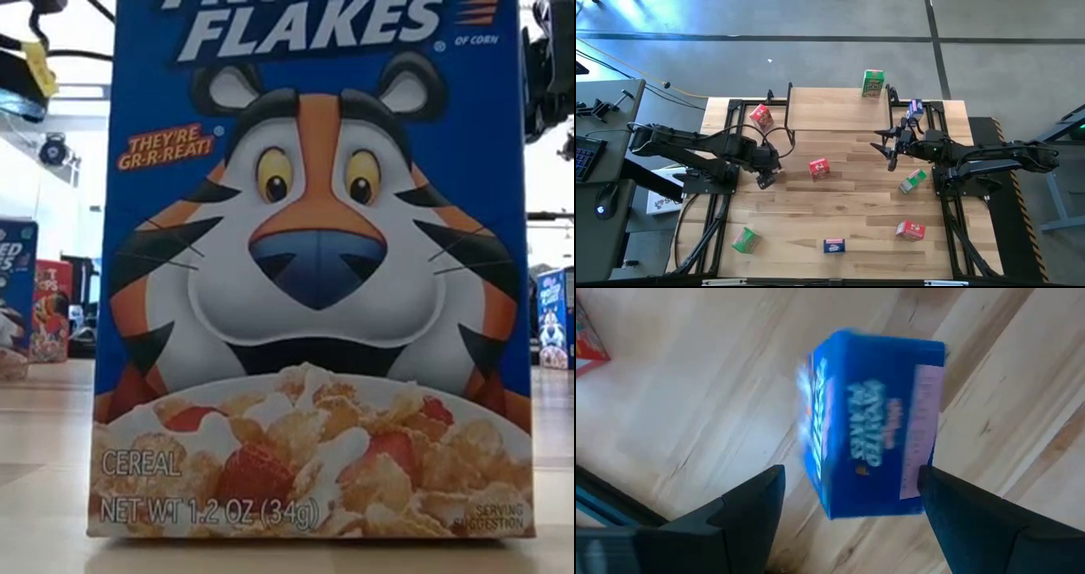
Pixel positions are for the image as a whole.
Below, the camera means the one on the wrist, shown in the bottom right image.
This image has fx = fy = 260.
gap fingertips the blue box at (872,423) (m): 0.03
